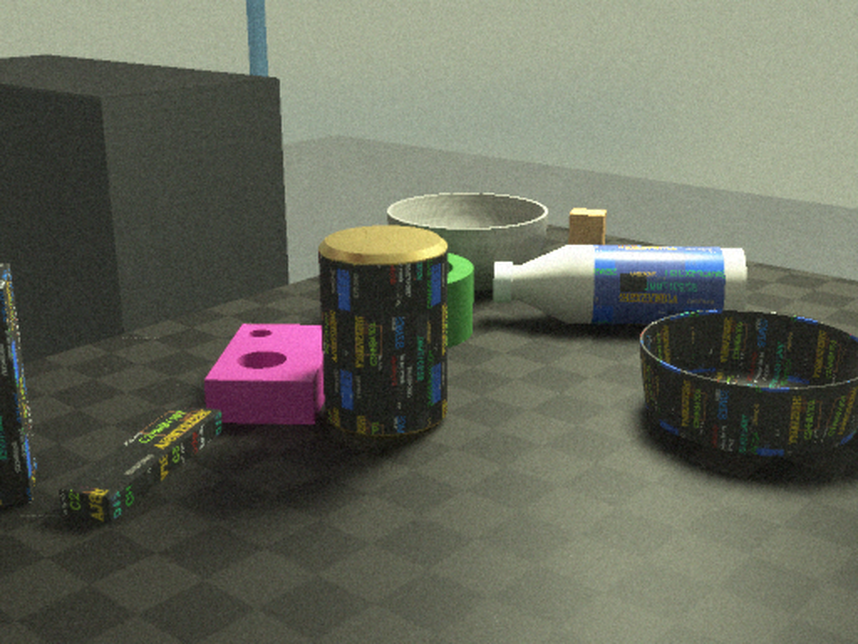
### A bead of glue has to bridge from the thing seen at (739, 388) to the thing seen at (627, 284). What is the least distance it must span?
Around 0.065 m

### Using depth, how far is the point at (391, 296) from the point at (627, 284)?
Around 0.249 m

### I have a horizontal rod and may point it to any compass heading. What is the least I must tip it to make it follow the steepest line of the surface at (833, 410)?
Around 83°

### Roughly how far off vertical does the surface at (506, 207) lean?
Around 4°

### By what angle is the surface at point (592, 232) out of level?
Around 90°

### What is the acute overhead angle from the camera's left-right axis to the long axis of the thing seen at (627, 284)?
Around 6°

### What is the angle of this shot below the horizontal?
Around 19°

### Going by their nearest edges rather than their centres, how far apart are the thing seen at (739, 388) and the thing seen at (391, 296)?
Around 0.116 m

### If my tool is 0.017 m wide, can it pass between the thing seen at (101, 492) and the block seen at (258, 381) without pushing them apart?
No

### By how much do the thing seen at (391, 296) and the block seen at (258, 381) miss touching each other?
Around 0.004 m

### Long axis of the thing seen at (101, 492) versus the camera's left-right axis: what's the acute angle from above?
Around 72°

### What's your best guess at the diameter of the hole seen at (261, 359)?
Around 0.031 m

